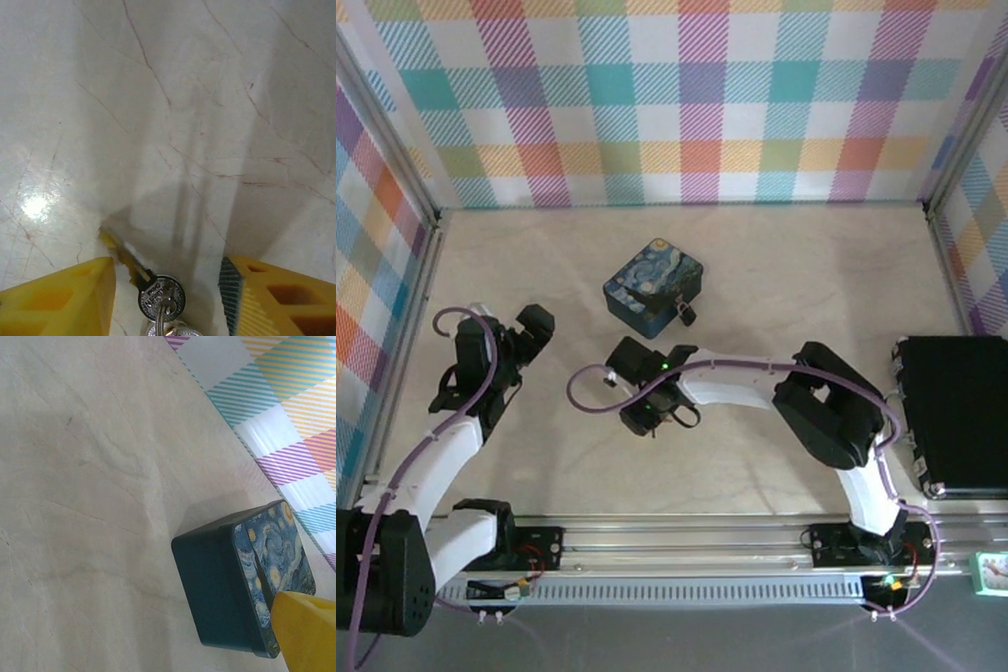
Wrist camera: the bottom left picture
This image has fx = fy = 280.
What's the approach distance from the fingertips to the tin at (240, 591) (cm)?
approx. 12.4cm
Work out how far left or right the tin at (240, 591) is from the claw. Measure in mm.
right 101mm
